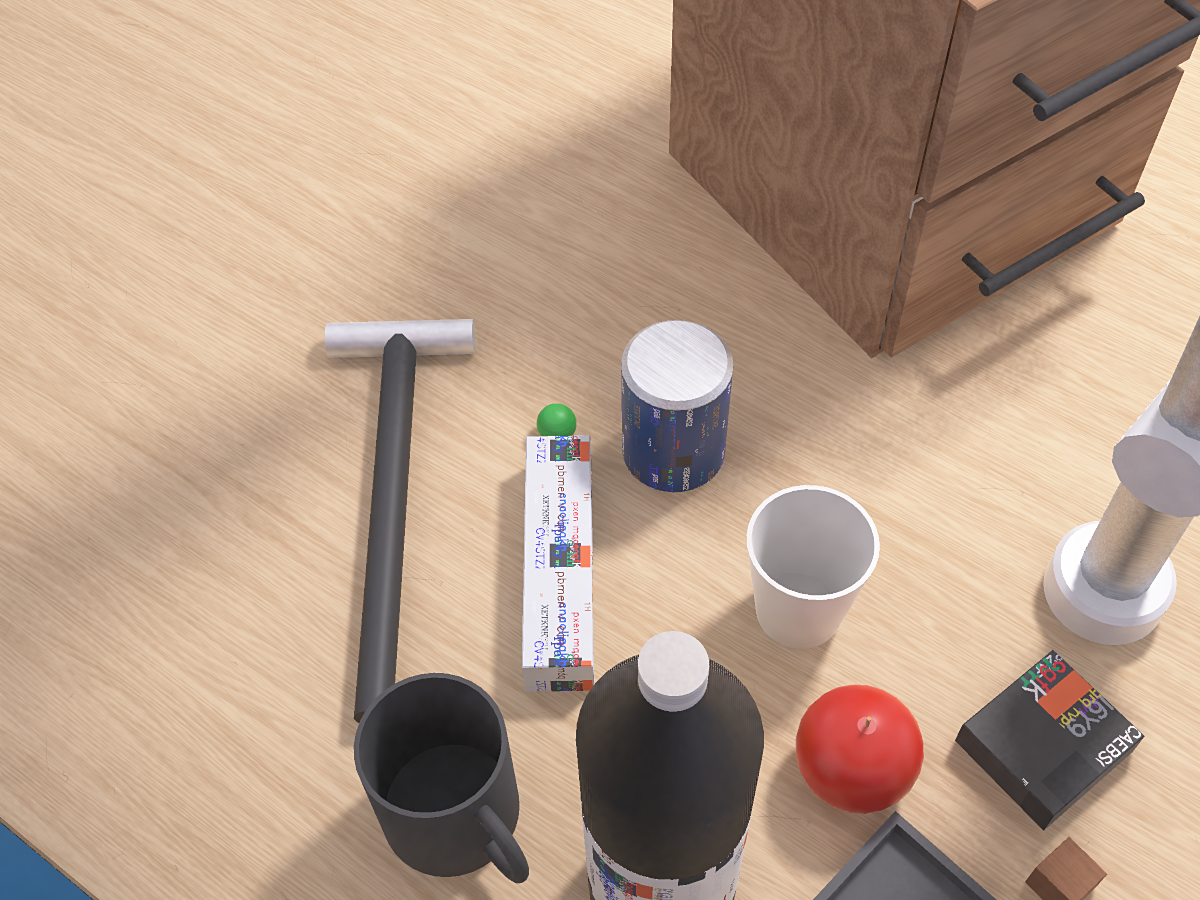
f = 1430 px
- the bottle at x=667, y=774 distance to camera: 63.1 cm
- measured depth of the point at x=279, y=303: 112.1 cm
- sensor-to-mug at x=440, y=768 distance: 90.3 cm
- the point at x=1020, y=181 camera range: 98.6 cm
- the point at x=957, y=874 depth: 84.8 cm
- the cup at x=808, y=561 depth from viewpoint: 96.2 cm
